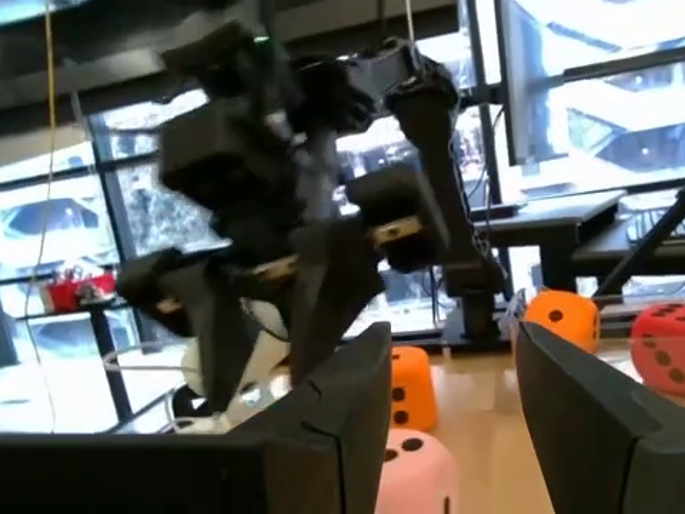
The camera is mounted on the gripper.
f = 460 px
The pink die near [410, 471] sits 23.9 centimeters from the gripper's fingertips.
